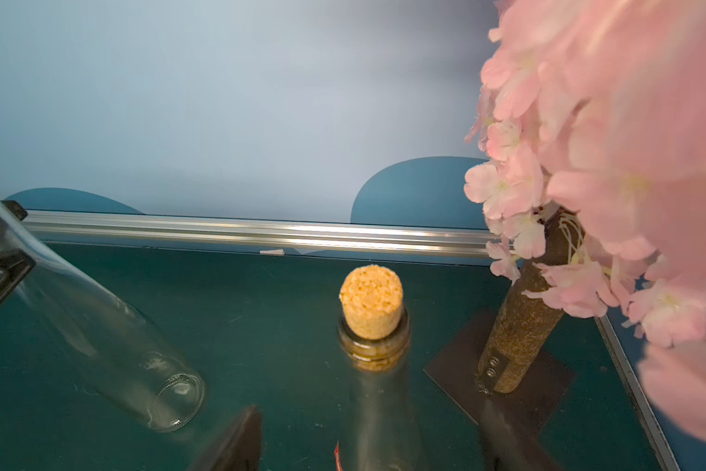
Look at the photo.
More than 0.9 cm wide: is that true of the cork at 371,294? yes
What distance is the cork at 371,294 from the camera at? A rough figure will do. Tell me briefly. The distance between the lens and the cork at 371,294 is 11 cm.
